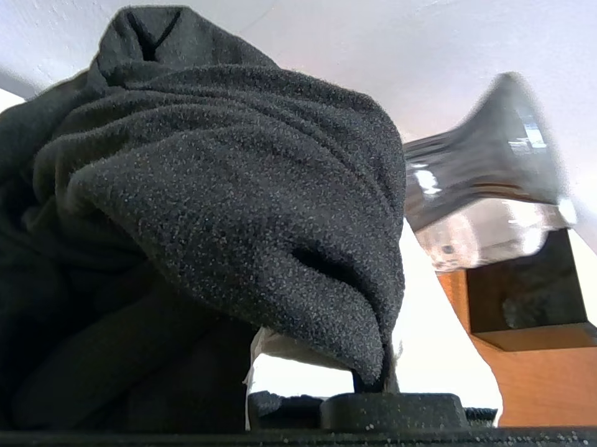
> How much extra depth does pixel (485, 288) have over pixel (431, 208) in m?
~0.279 m
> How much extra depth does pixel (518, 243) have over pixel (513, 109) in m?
~0.129 m
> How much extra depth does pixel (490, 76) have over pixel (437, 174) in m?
~0.074 m
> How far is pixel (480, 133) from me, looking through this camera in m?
~0.284 m
